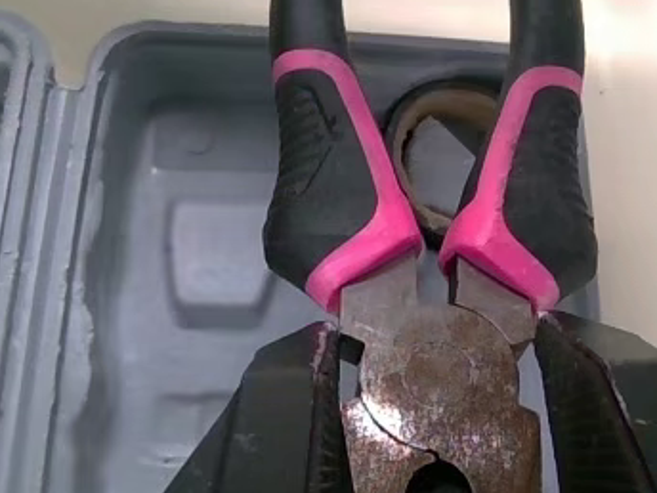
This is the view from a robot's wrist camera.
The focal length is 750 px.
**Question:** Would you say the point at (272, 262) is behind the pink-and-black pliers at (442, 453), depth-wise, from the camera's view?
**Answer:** yes

